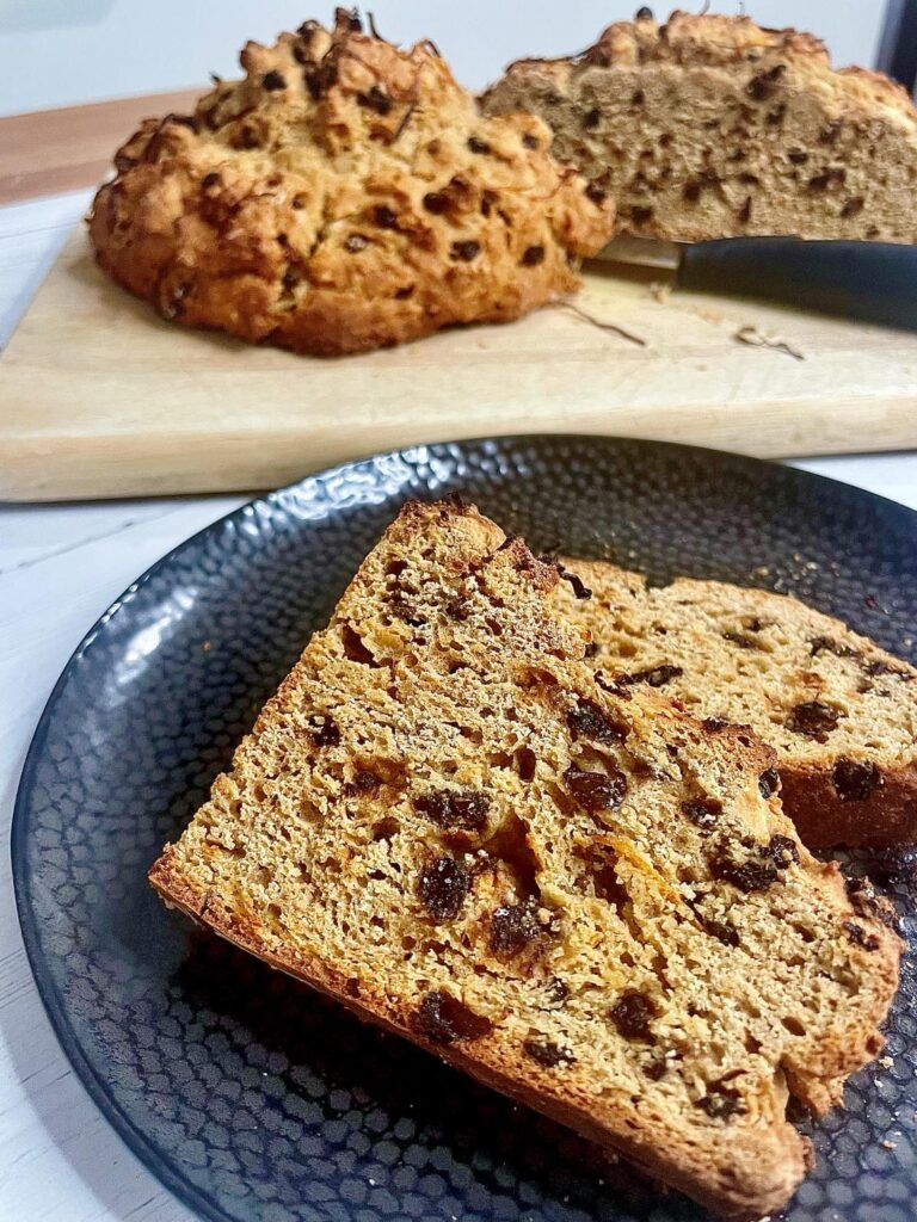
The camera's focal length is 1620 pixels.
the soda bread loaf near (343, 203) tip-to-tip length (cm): 18
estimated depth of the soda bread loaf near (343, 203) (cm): 54
